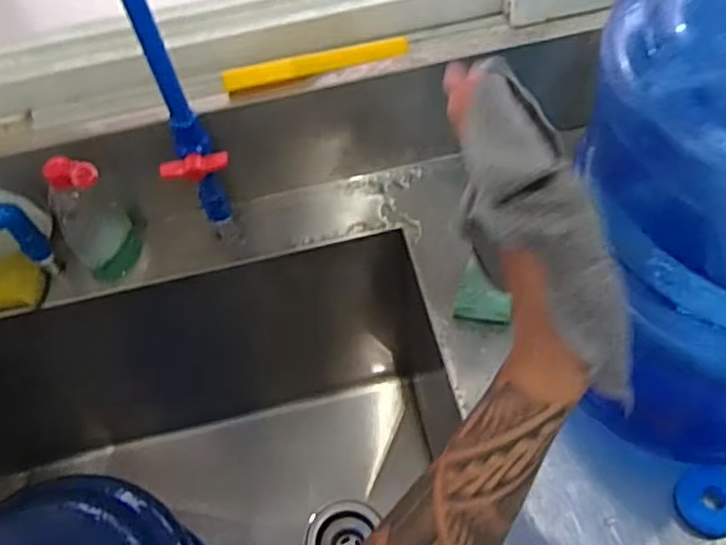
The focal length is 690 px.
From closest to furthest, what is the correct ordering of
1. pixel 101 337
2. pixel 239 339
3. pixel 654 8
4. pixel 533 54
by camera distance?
1. pixel 654 8
2. pixel 533 54
3. pixel 101 337
4. pixel 239 339

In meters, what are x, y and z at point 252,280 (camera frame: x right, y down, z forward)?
(-0.231, 0.017, 1.439)

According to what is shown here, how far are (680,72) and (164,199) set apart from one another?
0.593 meters

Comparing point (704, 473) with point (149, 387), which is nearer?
point (704, 473)

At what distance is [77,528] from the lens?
606mm

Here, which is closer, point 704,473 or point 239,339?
point 704,473

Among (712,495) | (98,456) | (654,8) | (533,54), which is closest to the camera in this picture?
(654,8)

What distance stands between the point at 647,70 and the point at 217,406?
1178 mm

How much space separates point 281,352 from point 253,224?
0.688 m

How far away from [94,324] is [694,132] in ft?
3.380

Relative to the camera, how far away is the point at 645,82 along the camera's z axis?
400mm

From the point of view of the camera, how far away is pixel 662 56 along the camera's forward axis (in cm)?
39.7

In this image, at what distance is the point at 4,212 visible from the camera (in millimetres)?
696

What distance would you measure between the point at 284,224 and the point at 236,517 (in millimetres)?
445

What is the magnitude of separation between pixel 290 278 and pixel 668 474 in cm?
99.1

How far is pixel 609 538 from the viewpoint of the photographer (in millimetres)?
585

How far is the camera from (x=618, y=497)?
0.601m

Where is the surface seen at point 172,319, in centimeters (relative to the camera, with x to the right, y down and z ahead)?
(-36.7, 9.0, 132.1)

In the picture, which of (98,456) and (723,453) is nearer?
(723,453)

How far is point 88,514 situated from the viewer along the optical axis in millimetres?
616

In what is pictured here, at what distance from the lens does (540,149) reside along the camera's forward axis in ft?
1.120

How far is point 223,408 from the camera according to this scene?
142.1 centimetres

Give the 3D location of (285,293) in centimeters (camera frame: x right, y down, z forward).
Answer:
(-16.8, 4.5, 148.6)
